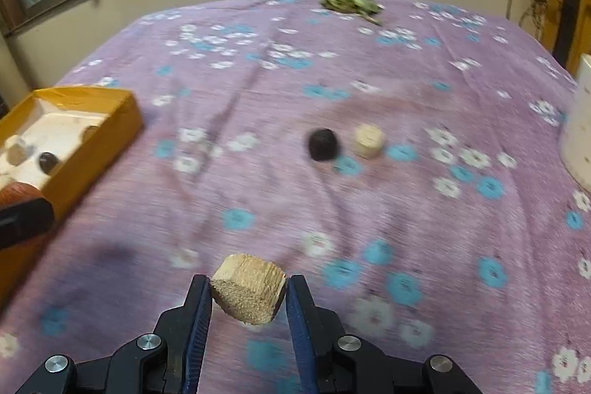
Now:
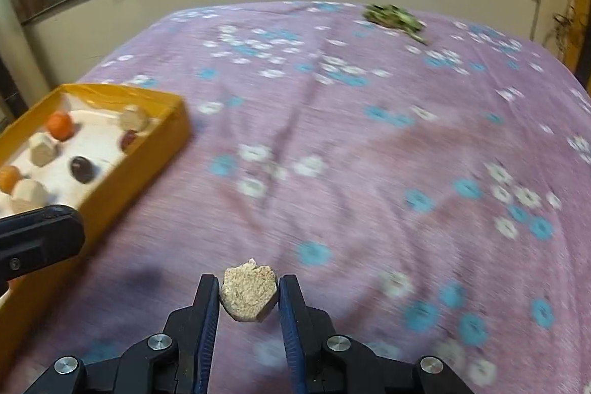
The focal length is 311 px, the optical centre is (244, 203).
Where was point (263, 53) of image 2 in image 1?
[218, 47]
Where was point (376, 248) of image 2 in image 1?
[298, 211]
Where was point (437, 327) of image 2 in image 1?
[359, 284]
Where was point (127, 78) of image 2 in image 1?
[95, 81]
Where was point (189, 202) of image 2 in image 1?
[134, 183]
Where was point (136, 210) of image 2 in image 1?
[91, 194]
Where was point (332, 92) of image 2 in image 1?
[274, 76]
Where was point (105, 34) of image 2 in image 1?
[85, 41]
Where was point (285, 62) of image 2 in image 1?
[236, 53]
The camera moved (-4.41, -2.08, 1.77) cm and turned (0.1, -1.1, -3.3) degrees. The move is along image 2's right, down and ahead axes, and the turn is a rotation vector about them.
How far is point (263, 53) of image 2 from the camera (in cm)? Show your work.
Same point in image 1: (218, 47)
Lens distortion: too large to triangulate
Depth by eye ≈ 39.3 cm
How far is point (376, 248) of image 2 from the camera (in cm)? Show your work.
Same point in image 1: (298, 211)
Lens distortion: too large to triangulate
Depth by eye ≈ 18.1 cm
